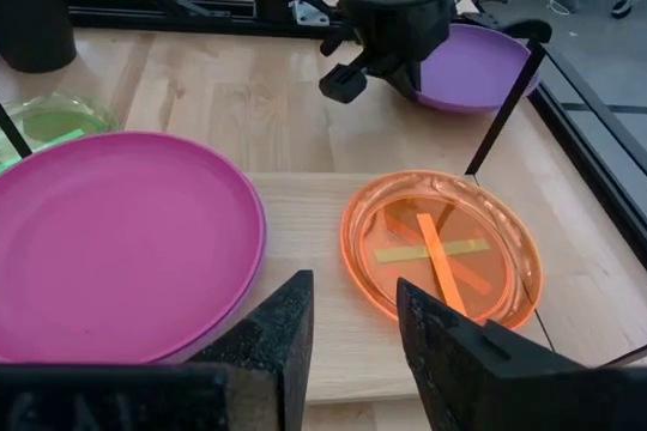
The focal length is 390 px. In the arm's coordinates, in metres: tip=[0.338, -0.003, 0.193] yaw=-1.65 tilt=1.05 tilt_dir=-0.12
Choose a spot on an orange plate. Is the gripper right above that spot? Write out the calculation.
Orange plate: pixel (442, 244)
Going straight down, the gripper lands at: (306, 430)
Error right in the image ≈ 0.104 m
Error up in the image ≈ 0.128 m
Image right, in the arm's axes = (cos(yaw), sin(yaw)) = (cos(-1.65), sin(-1.65)) = (-0.079, -0.997)
Image up, in the arm's axes = (-sin(yaw), cos(yaw)) = (0.997, -0.079)
Move = error right × image right + error up × image up = 0.104 × (-0.079, -0.997) + 0.128 × (0.997, -0.079) = (0.119, -0.114) m
Goal = tip + move = (0.338, -0.003) + (0.119, -0.114) = (0.457, -0.117) m
Length of the move = √(0.119² + (-0.114)²) = 0.165 m
Lined up (within 0.02 m)? 0.165 ≥ 0.02, so no
